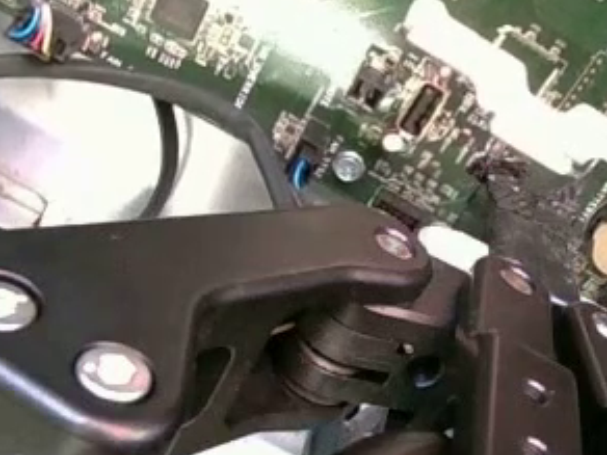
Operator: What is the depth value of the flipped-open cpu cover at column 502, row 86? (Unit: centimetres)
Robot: Estimated at 14.7 cm.
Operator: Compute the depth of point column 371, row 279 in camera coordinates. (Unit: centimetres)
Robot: 10.9 cm.
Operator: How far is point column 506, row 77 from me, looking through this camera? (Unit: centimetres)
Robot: It's 14.7 cm away.
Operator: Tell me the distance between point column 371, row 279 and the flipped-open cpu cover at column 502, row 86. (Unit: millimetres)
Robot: Roughly 57 mm.
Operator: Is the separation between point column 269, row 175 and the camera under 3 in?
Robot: no
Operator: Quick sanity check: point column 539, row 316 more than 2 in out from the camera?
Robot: yes
